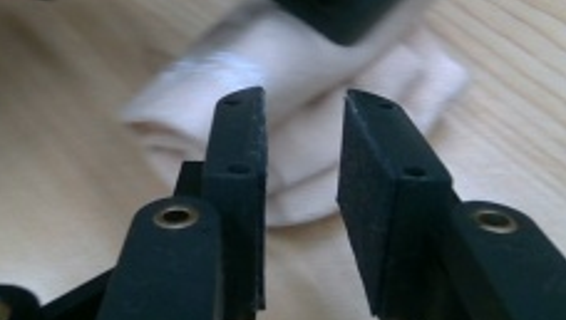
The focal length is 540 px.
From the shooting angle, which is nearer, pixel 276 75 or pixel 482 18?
pixel 276 75

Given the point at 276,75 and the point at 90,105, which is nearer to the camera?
the point at 276,75

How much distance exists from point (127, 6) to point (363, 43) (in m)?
0.087

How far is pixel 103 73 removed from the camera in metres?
0.160

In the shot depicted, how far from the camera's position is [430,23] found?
0.169m

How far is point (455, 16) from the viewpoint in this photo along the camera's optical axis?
0.171 meters

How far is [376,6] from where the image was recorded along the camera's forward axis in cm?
11.6

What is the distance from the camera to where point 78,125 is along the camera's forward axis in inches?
5.97

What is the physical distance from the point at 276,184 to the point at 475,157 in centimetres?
5.5

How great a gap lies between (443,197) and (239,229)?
26 millimetres

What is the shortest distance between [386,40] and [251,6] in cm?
3.4

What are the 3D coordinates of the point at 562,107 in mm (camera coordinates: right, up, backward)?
(79, 15, -154)

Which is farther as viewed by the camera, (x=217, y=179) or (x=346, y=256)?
(x=346, y=256)

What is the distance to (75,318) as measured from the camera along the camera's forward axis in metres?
0.062

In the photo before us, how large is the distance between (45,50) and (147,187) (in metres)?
0.060

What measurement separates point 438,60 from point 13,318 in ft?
0.430

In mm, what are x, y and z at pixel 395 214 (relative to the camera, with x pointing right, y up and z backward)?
(14, -6, -67)

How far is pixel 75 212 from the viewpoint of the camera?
0.456ft

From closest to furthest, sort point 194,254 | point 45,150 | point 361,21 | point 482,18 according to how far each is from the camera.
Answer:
point 194,254, point 361,21, point 45,150, point 482,18

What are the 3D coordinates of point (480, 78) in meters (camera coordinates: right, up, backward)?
(0.058, 0.024, -0.159)

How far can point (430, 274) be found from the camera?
0.229ft

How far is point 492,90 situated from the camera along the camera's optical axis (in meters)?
0.157

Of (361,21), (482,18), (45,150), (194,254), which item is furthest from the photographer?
(482,18)
